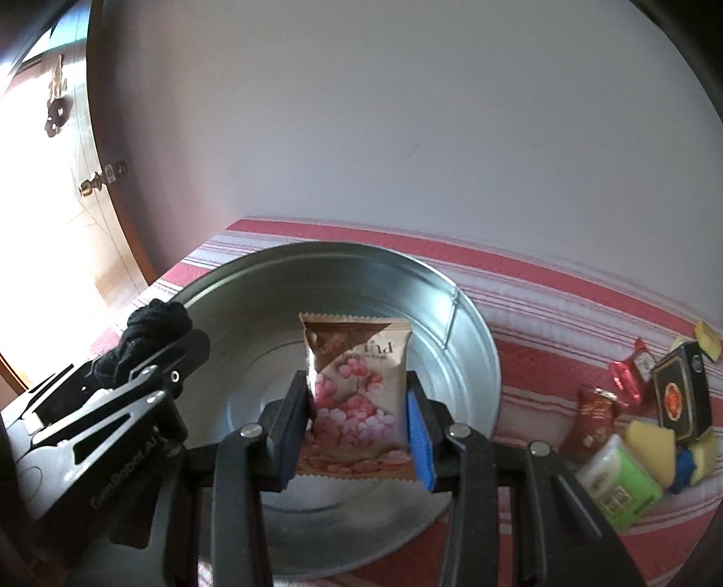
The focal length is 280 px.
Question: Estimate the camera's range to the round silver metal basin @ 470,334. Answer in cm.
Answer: 17.6

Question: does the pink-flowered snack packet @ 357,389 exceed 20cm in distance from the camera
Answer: no

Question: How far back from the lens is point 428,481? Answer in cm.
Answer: 6.6

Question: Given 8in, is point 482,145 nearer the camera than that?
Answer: no

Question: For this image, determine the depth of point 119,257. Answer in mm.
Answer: 655

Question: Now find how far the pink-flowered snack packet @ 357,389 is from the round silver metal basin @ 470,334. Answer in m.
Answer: 0.108

